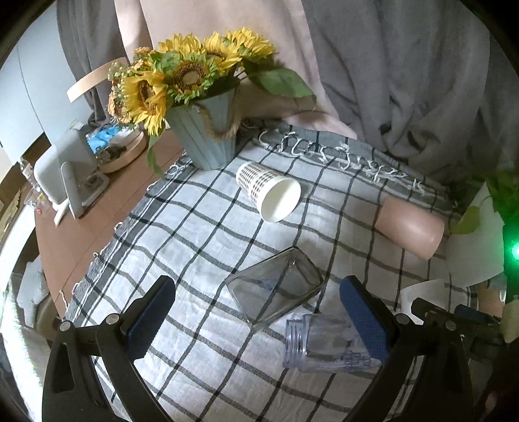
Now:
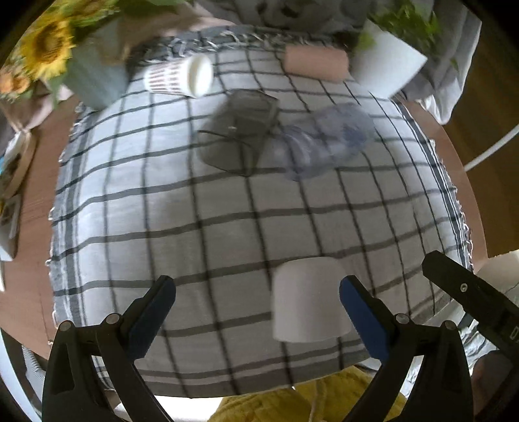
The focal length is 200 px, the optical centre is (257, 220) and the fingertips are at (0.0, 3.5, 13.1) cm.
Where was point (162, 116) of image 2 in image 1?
[234, 220]
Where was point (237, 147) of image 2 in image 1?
[267, 300]
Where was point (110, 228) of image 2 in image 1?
[143, 283]
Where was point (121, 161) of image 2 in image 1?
[181, 239]
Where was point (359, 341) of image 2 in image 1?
out of view
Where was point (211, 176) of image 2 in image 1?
[230, 309]
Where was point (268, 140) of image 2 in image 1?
[300, 307]
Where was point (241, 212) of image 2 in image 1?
[227, 352]
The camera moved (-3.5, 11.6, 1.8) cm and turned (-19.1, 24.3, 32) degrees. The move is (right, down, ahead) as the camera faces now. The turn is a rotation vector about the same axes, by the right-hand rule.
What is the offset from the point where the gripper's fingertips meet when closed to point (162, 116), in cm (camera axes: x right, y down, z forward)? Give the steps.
Match in image 1: (234, 220)
Lens distortion: too large to triangulate
Estimated depth ≈ 23.9 cm
Right of the camera ≈ -13.8 cm
Down from the camera ≈ -15.1 cm
Offset = (right, down, depth) - fingertips = (-13.8, -15.1, 23.9) - (0.0, 3.5, 13.1) = (-13.8, -18.6, 10.8) cm
Is that point where the fingertips would close? no
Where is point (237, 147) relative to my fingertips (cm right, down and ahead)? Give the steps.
Match in image 1: (267, 300)
Lens distortion: too large to triangulate
Estimated depth ≈ 23.0 cm
Right of the camera ≈ -2.4 cm
Down from the camera ≈ -8.9 cm
Offset = (right, down, depth) - fingertips = (-2.4, -8.9, 23.0) - (0.0, 3.5, 13.1) = (-2.4, -12.4, 9.9) cm
Is that point where the fingertips would close? no
